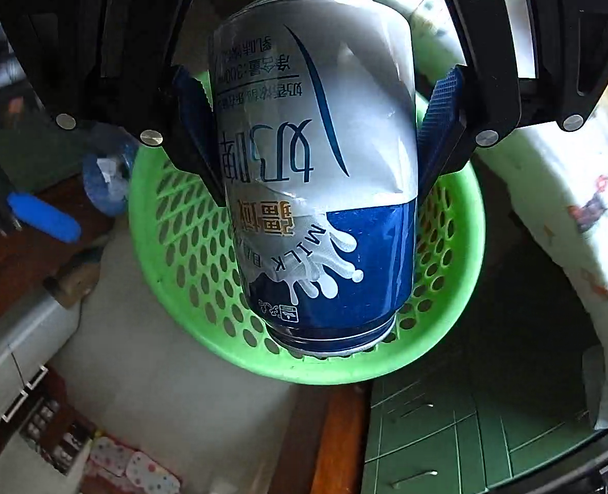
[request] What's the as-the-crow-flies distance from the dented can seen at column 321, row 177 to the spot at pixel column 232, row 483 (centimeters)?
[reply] 316.4
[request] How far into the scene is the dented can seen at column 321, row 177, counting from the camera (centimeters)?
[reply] 8.2
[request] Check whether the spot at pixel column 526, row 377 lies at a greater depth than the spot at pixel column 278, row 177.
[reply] Yes
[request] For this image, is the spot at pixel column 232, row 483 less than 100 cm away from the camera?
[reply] No
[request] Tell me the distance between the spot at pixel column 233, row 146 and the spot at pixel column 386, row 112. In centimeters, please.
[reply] 4.4
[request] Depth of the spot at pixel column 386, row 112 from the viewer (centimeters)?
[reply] 8.0
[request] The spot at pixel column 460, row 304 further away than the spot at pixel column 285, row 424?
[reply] No
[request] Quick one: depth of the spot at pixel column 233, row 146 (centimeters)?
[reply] 8.9
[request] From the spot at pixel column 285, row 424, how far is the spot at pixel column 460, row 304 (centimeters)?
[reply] 166.8
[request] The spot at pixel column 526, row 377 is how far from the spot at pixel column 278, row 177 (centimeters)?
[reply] 70.8
